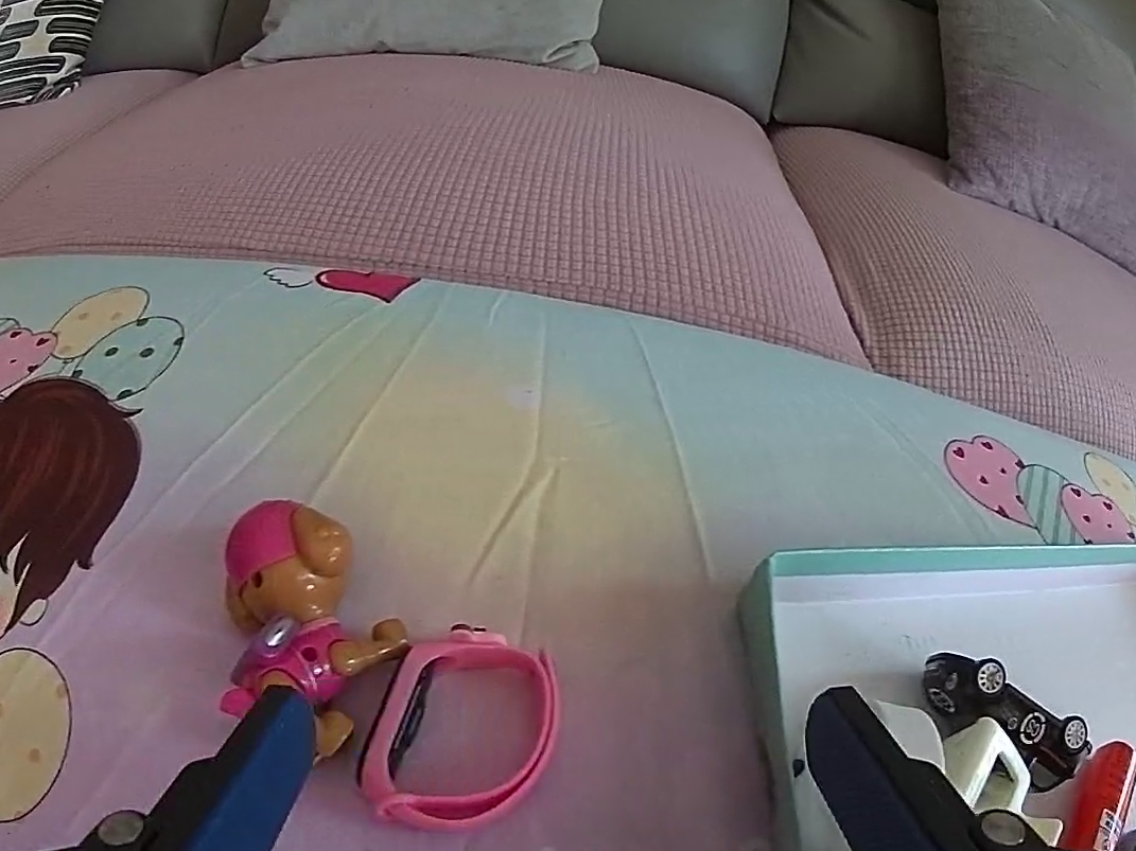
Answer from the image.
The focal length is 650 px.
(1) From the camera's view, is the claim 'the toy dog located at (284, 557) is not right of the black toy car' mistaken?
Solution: No.
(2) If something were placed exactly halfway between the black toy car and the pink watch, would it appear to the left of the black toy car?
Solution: Yes.
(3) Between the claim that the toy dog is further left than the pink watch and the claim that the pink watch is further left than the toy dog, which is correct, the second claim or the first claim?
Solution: The first claim.
